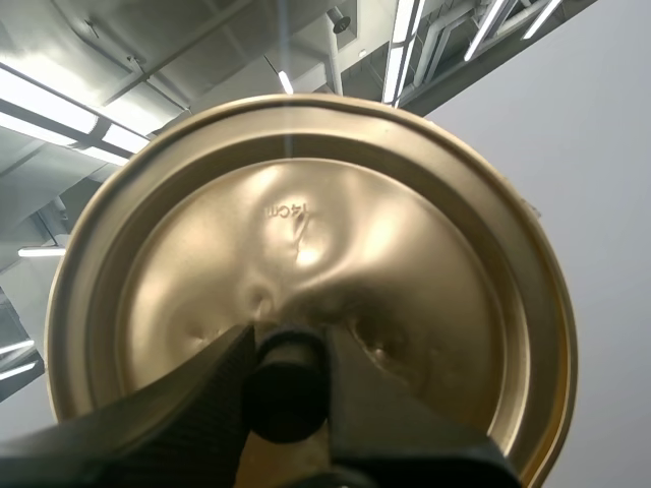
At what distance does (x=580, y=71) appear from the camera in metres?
0.390

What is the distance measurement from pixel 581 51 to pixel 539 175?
13.4cm

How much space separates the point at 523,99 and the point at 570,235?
5.65 inches

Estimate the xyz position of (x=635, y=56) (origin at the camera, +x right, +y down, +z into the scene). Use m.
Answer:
(0.296, -0.177, 0.383)

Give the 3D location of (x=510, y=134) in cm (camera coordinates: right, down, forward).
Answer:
(17.8, -10.3, 39.1)

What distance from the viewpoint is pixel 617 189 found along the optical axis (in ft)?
1.228

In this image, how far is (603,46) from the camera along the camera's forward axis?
1.274ft

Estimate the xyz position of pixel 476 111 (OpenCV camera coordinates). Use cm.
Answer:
(14.8, -12.9, 40.0)

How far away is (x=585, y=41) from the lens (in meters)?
0.391

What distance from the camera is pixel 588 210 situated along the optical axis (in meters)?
0.377

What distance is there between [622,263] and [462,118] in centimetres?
20.5

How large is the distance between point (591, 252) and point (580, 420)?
0.523 feet

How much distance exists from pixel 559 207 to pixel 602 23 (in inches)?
7.46

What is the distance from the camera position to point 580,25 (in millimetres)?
391

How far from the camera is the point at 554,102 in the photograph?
1.289ft

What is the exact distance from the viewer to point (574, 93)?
1.281ft

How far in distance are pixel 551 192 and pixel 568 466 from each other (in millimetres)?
260

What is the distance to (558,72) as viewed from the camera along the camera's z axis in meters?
0.394
